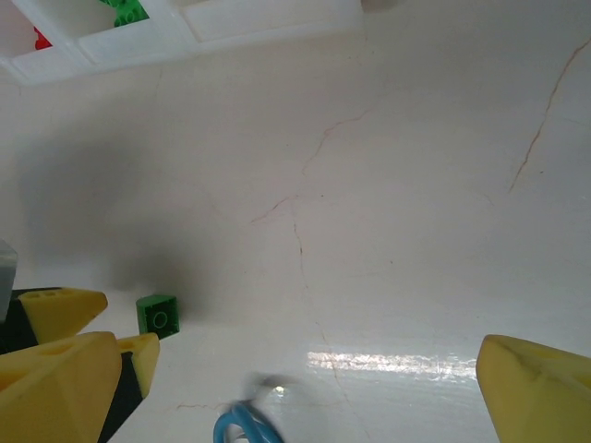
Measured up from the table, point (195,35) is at 0.036 metres.
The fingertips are 0.122 metres off the table.
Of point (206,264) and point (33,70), point (33,70) is higher.
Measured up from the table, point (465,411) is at 0.000 metres.
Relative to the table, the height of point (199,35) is 0.035 metres.
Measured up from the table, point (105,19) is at 0.034 metres.
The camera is 0.199 metres above the table.
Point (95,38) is 0.044 metres above the table.
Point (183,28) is 0.040 metres above the table.
